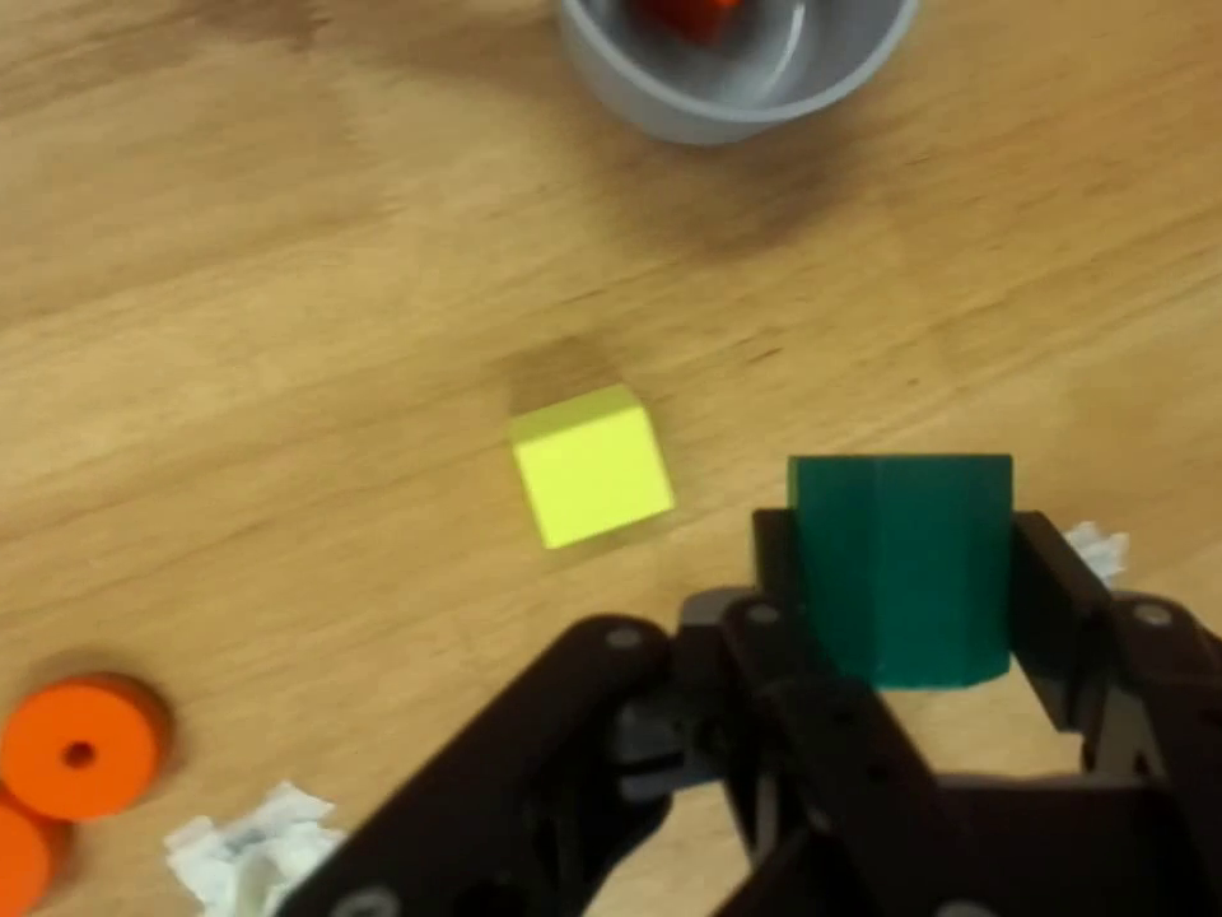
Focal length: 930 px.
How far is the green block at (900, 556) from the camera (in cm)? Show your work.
Real size ~ 3.9 cm
Edge pixels: (900, 455), (900, 689)
Apparent size = 689 - 455 = 234 px
Depth = focal length * real size / apparent size = 930 * 3.9 / 234 = 15.5 cm
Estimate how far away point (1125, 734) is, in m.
0.106
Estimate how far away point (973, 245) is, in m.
0.284
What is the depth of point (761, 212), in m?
0.268
